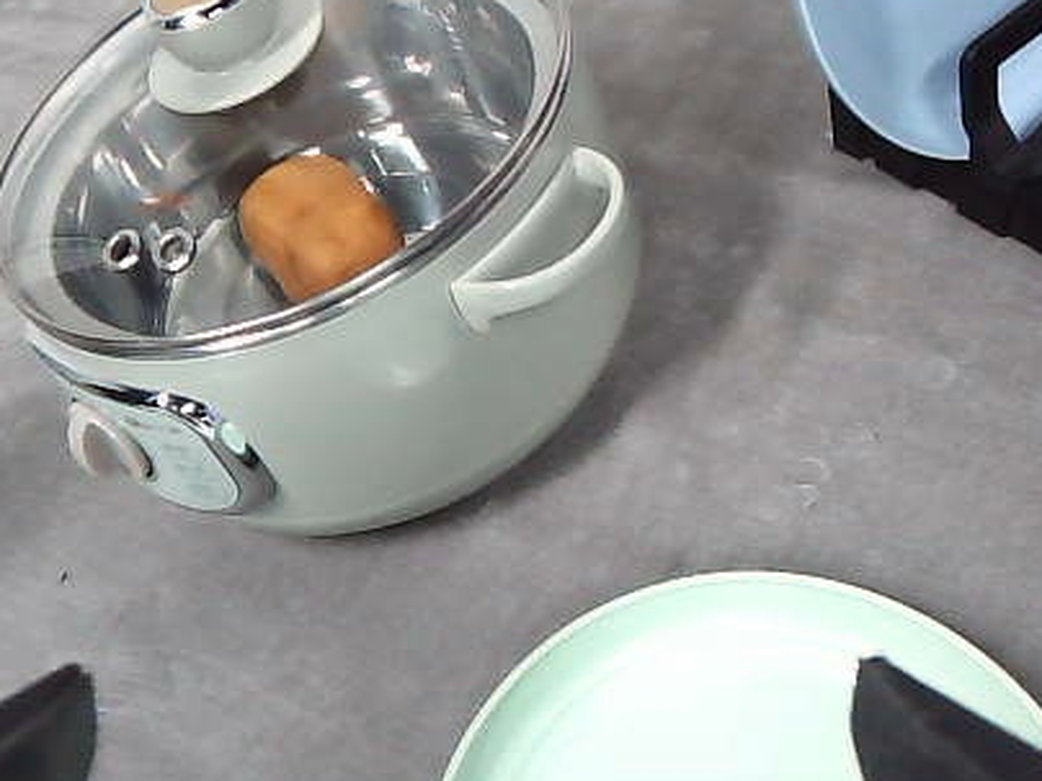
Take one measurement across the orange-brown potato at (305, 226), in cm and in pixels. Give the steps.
Actual span ≈ 5.7 cm
Edges: (257, 255), (368, 189)
Apparent span = √((368 − 257)² + (255 − 189)²) = 129 px
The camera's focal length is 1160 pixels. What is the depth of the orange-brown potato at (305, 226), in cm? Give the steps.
Depth = focal length × actual span / apparent span = 1160 × 5.7 / 129 = 51.3 cm
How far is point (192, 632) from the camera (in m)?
0.490
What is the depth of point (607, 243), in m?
0.386
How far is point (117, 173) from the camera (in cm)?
50.4
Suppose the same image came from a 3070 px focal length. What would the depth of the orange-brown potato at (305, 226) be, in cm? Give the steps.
Depth = focal length × actual span / apparent span = 3070 × 5.7 / 129 = 135.7 cm
